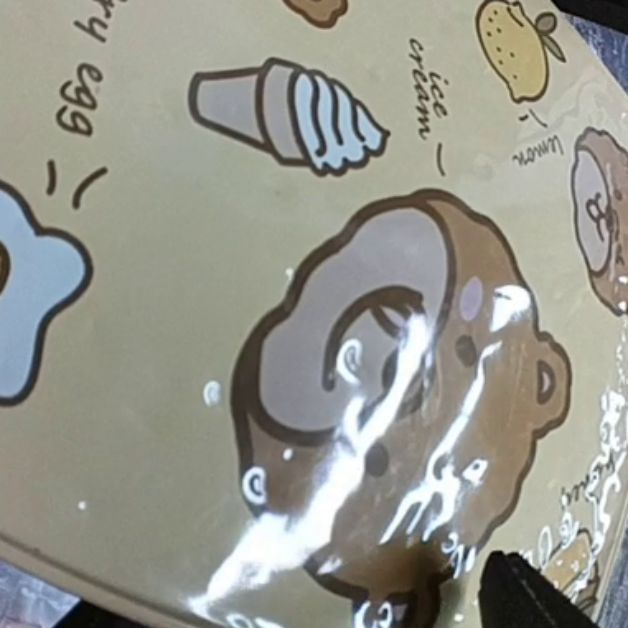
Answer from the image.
[request] Give the sideways, vertical and forward/back distances from the fingertips to the lid. Measure in inches. Reply in plain English.
[reply] Your fingertips get to the lid if you move the hand 0.6 in left, 2.2 in up and 0.9 in forward.
